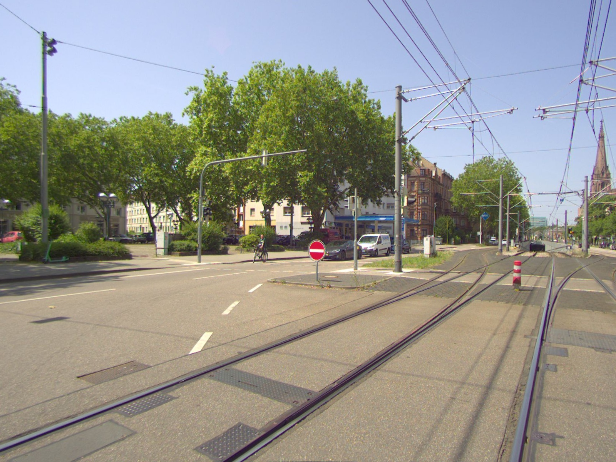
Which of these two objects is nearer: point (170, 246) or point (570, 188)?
point (170, 246)

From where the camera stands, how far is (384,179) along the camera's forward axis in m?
45.0

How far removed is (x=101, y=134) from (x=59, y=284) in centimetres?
4507

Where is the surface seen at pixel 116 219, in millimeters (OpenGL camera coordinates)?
(-39156, 2278, -78310)

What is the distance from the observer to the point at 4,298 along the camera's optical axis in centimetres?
877

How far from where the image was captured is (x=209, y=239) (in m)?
28.5

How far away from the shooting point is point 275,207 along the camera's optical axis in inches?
2816

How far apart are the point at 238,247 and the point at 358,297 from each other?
83.7 ft

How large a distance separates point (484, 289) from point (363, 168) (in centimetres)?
3584

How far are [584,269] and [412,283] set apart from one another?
1055cm

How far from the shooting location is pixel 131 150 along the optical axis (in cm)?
5519

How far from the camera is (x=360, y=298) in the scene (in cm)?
856

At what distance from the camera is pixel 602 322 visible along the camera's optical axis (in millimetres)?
6461

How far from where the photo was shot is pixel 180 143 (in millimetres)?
53777

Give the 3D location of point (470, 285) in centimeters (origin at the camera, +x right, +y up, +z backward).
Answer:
(471, -151, -1090)

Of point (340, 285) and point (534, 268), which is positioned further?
point (534, 268)

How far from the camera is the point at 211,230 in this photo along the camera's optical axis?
2889 cm

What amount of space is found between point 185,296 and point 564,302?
8.68 meters

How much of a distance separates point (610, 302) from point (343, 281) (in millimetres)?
6371

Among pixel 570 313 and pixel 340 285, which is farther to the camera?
pixel 340 285

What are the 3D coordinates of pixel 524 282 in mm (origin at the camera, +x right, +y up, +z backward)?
(6621, -1521, -11480)

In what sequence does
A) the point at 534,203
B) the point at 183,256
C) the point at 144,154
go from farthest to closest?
the point at 144,154 → the point at 534,203 → the point at 183,256

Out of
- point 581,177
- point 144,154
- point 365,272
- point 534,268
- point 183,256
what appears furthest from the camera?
point 144,154
